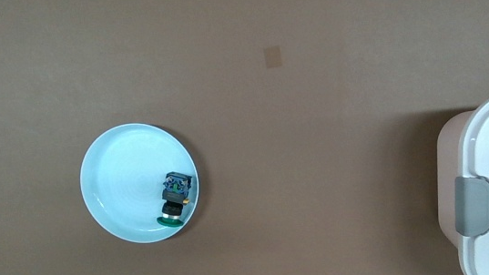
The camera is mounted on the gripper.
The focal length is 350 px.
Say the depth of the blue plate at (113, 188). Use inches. 21.8in
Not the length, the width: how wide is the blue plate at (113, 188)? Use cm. 18.4cm
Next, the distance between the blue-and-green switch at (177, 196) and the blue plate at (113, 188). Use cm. 11.4cm
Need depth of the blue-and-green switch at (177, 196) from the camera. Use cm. 52.2cm
